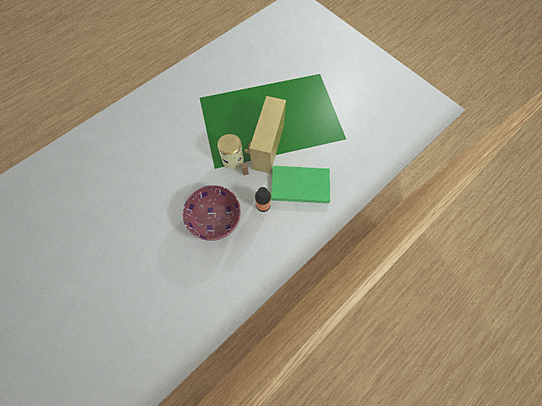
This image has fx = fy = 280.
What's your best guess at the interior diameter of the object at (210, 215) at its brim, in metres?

0.17

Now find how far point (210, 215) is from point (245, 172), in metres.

0.18

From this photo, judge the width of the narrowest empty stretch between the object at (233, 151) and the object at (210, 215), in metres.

0.09

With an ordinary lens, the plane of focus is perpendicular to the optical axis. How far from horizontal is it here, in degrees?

20

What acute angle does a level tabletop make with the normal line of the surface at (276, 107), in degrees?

90

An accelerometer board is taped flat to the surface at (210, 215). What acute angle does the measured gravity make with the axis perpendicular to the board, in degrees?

0

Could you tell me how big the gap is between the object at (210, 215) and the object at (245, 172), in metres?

0.09

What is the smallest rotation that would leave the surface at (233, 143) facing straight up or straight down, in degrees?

0

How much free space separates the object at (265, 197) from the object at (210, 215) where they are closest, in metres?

0.05

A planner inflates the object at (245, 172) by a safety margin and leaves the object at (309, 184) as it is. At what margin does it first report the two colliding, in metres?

0.08

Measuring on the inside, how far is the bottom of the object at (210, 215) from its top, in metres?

0.07

